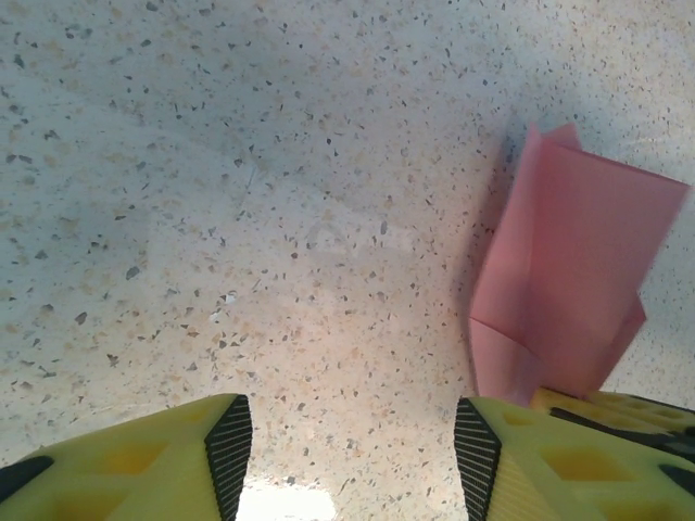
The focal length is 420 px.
Prompt: What's the camera depth reading for the spot at pixel (399,382)?
Response: 18.4 centimeters or so.

Prompt: From this vantage point, how far off is the spot at pixel (578,337)?
Response: Roughly 19.5 centimeters.

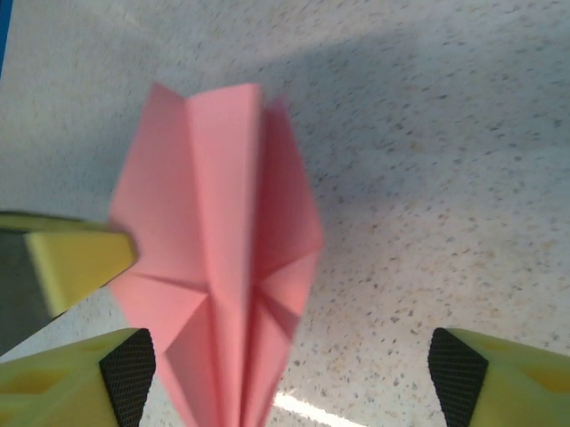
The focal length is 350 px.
Prompt: What's the camera depth reading for the spot at pixel (161,263)?
Response: 16.2 centimeters or so.

Prompt: From this vantage point, how far off is the spot at pixel (36,247)?
Response: Roughly 13.3 centimeters.

